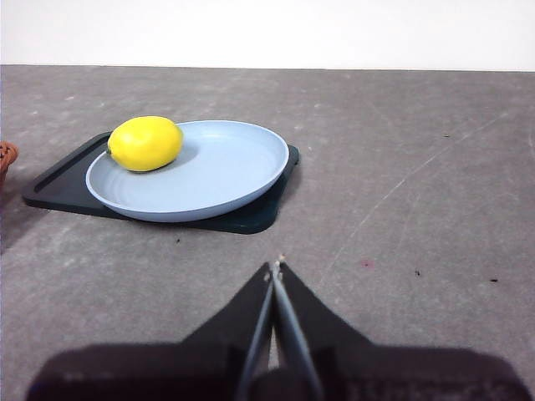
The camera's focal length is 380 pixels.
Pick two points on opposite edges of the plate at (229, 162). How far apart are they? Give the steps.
Physical size ≈ 18.9 cm
Edge pixels: (87, 187), (288, 155)
Size in the image = √((288 - 87)² + (187 - 155)²) = 204 px
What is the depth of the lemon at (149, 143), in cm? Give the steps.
Physical size ≈ 7.2 cm
Edge pixels: (108, 143), (181, 143)
Size in the image = 181 - 108 = 73 px
Depth = focal length · physical size / size in the image = 380 · 7.2 / 73 = 37.5 cm
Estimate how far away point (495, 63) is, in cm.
68.0
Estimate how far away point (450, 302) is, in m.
0.260
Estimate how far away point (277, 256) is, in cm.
30.5
